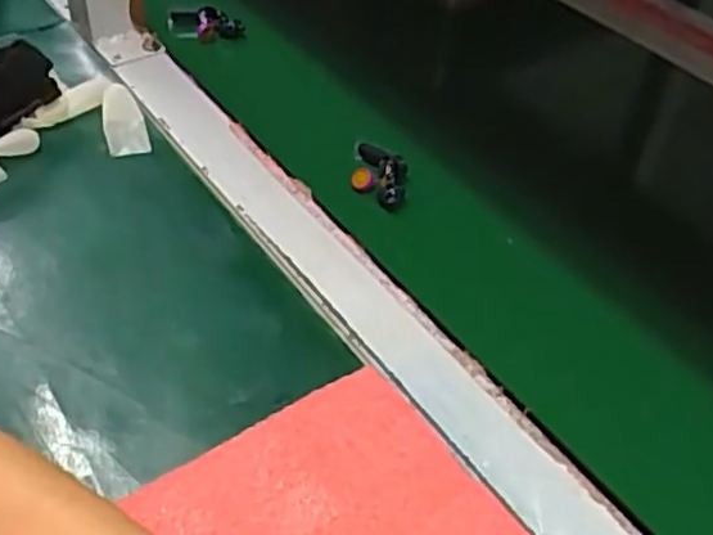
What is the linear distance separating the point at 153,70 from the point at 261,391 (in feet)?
0.923

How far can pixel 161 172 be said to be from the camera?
0.455 m

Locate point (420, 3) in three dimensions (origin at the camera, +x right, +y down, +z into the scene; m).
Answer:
(0.051, -0.211, 0.641)

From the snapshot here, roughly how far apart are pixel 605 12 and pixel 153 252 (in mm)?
377

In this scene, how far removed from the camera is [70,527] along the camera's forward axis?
8.93 inches

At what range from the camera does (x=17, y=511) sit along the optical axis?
0.229m

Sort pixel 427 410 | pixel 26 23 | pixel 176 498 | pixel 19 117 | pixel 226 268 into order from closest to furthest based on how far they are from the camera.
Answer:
pixel 176 498 < pixel 427 410 < pixel 226 268 < pixel 19 117 < pixel 26 23

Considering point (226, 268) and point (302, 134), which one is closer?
point (226, 268)

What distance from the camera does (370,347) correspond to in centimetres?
36.1

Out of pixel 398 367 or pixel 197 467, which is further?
pixel 398 367

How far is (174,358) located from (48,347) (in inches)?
2.30

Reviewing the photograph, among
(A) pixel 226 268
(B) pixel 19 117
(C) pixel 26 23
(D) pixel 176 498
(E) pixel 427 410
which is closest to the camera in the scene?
(D) pixel 176 498

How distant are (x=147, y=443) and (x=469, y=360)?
143 mm

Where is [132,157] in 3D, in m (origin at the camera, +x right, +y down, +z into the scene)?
(-0.130, -0.064, 0.463)

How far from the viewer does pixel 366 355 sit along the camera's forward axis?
1.173ft

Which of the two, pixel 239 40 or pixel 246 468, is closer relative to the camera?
pixel 246 468

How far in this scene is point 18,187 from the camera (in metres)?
0.448

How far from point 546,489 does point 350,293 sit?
0.128m

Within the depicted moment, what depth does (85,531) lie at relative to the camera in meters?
0.227

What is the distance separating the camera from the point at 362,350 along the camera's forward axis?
14.19 inches

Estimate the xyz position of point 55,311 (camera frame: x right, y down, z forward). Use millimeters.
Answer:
(-144, 21, 379)

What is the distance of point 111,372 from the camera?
34.9 cm

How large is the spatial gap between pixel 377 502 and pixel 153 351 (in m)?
0.127
